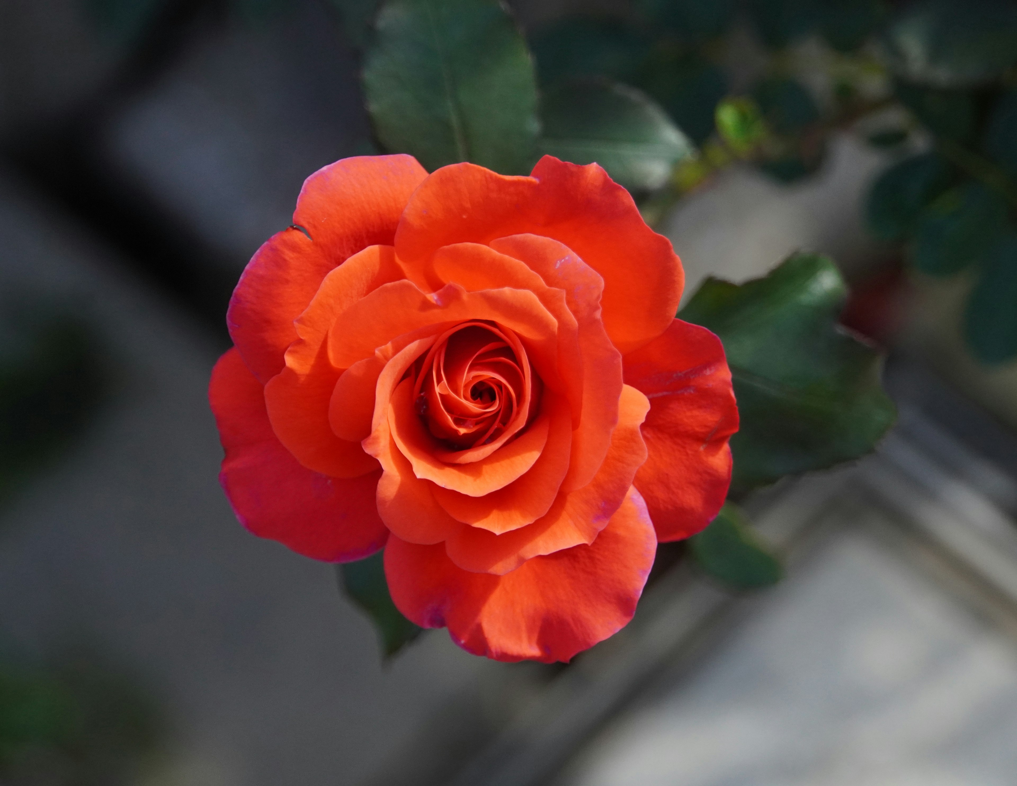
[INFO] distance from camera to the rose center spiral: 18.1 cm
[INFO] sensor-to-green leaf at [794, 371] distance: 22.8 cm
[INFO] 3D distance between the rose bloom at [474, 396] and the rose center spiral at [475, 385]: 0.4 cm
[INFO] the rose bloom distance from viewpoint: 18.4 cm
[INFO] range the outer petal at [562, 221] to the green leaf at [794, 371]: 7.3 cm
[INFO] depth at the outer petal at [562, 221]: 17.7 cm
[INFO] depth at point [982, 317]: 30.4 cm
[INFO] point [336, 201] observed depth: 17.4 cm
